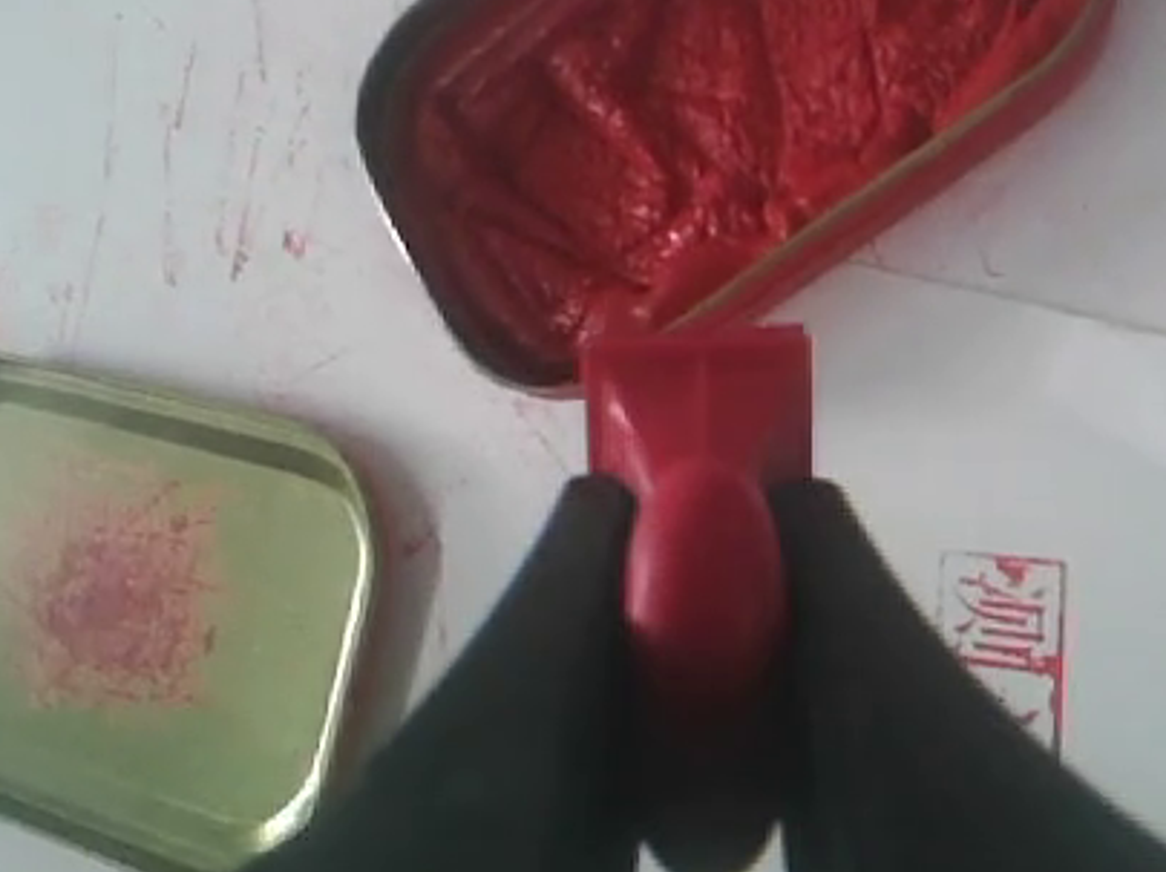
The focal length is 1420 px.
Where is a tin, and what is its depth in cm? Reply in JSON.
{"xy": [90, 608], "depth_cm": 28.3}
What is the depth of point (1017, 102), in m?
0.221
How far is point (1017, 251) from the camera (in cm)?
23.4
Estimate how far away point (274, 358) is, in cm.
28.1
